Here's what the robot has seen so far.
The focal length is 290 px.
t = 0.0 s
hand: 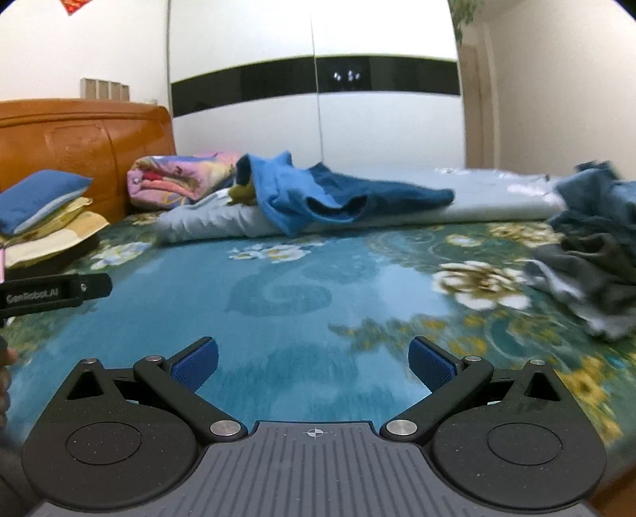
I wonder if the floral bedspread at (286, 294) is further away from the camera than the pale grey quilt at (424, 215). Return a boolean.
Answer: false
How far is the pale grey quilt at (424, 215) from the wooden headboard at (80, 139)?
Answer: 1.272 m
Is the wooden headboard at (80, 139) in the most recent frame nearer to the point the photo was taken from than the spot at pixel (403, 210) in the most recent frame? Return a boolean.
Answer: false
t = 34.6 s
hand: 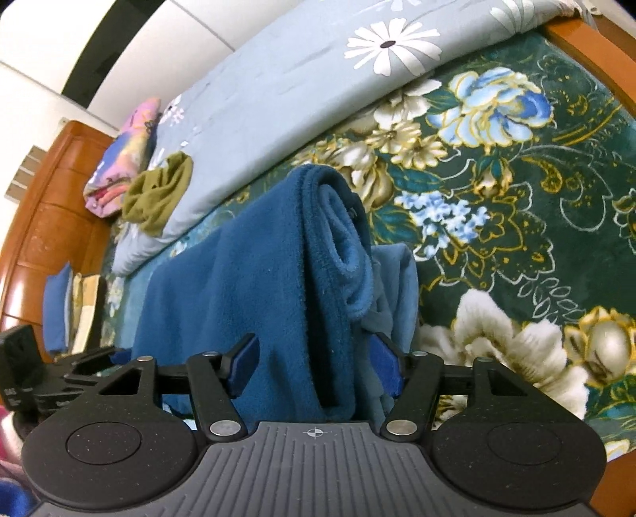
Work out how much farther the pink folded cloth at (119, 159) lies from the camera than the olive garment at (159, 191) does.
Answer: 0.409 m
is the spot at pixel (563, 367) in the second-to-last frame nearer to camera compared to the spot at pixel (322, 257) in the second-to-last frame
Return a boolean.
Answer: true
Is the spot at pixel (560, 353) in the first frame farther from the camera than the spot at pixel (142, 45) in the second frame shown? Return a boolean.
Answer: false
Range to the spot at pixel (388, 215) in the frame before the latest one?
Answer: 0.633 m
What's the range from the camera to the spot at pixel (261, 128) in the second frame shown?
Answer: 0.608 m
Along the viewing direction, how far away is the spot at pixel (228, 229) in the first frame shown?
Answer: 0.686 m
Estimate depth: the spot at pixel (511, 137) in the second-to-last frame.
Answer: 2.490 m
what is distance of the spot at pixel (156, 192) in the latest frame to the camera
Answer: 0.766 m
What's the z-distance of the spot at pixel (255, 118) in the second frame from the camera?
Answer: 0.649 m
